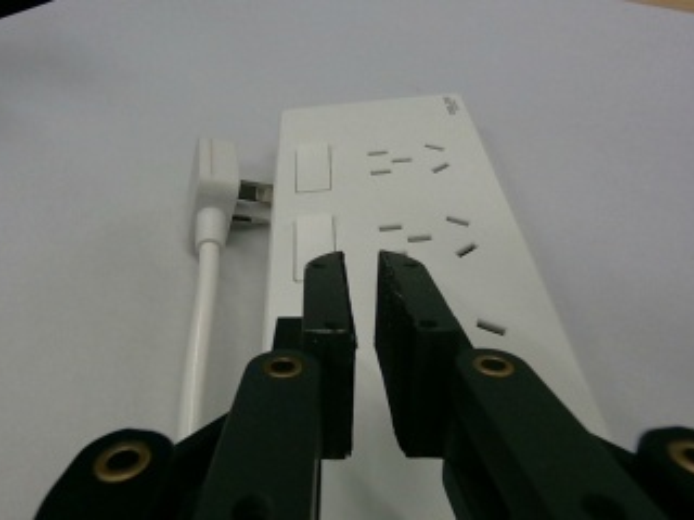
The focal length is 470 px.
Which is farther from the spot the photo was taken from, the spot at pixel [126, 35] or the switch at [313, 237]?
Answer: the spot at pixel [126, 35]
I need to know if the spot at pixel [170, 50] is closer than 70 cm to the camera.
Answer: yes
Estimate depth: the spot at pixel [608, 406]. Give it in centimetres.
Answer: roughly 14.3 cm
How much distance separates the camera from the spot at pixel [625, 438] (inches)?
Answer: roughly 5.4 in
